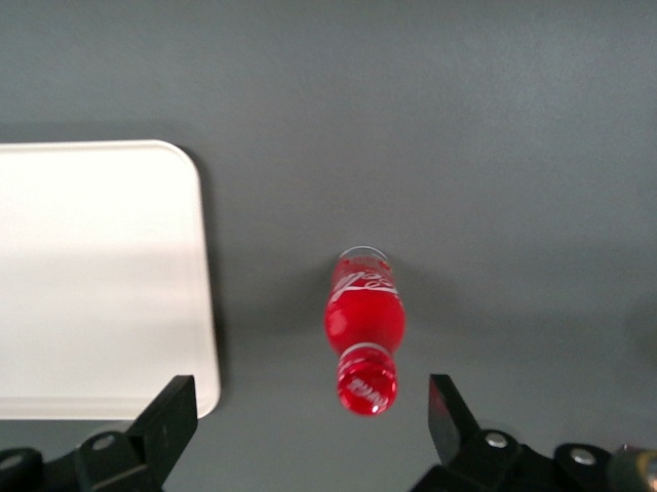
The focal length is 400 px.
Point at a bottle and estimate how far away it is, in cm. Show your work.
Location: (364, 323)
Edge pixels: (324, 331), (404, 331)
Size in pixels = 404 - 324 = 80 px
Real size ~ 4.9 cm
Distance = focal length * real size / size in pixels = 400 * 4.9 / 80 = 24.5 cm
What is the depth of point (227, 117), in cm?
33.7
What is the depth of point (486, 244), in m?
0.354
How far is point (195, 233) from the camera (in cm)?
35.7
